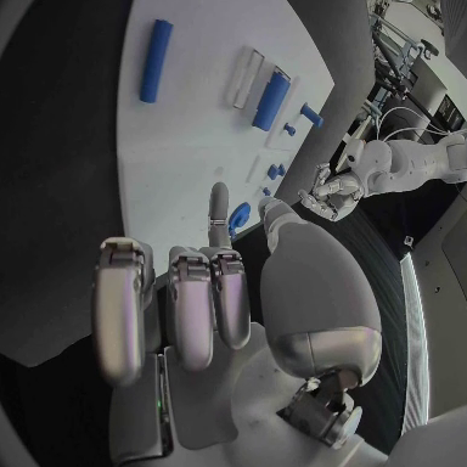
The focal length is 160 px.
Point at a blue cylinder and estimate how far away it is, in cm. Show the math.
Position in the image: (271, 99)
Edges: (258, 127), (284, 73)
Apparent size = √((284 − 258)² + (127 − 73)²) = 60 px
Physical size ≈ 6.2 cm
Distance from the camera = focal length × physical size ÷ apparent size = 160 × 6.2 ÷ 60 = 16.5 cm
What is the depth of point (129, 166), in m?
0.127
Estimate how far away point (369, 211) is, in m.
2.028
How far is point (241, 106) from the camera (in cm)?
16.7
